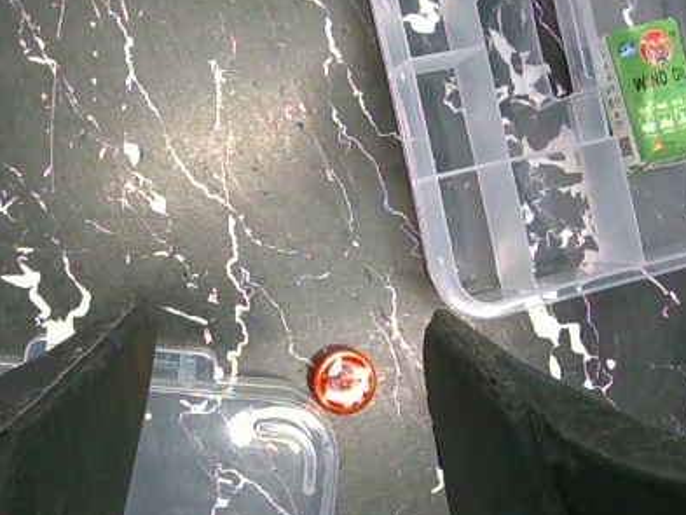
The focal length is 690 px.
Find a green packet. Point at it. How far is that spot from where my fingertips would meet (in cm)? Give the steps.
Where the fingertips would meet: pixel (284, 324), depth ≈ 14.9 cm
Green packet: pixel (657, 119), depth ≈ 27.6 cm
Ahead = object depth - fingertip depth = 27.6 - 14.9 = 12.7 cm
Right of the fingertips ≈ 15.0 cm
Down from the fingertips ≈ -6.7 cm
Straight-line distance = sqrt(ahead^2 + right^2 + down^2) = sqrt(12.7^2 + 15.0^2 + (-6.7)^2) = 20.8 cm
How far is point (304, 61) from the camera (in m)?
0.28
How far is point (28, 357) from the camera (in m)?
0.26
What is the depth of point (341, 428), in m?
0.28
